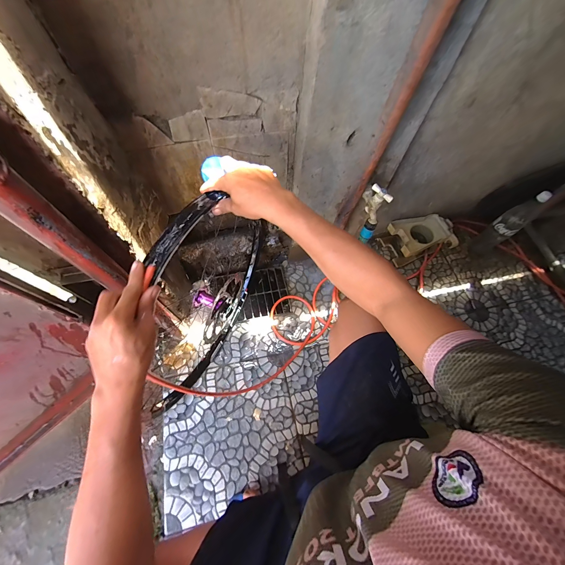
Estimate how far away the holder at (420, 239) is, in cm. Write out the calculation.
Edges: (381, 249), (452, 223)
Real size: about 33.1 cm
Apparent size = sqrt((452 - 381)^2 + (249 - 223)^2) = 76 px
Focal length: about 250 px
Depth = focal length * real size / apparent size = 250 * 33.1 / 76 = 108.9 cm
